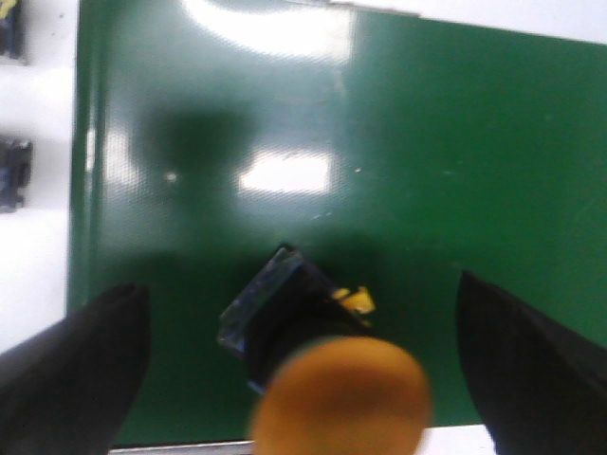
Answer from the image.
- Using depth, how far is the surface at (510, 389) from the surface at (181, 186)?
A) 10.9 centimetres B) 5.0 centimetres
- A
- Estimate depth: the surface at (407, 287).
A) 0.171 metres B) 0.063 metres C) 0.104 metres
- A
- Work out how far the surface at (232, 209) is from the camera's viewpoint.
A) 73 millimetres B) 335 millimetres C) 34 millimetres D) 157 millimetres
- D
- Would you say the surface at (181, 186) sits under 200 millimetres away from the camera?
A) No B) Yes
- B
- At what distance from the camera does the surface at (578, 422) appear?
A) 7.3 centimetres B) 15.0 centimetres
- A
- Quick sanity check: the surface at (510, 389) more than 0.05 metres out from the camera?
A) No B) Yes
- B
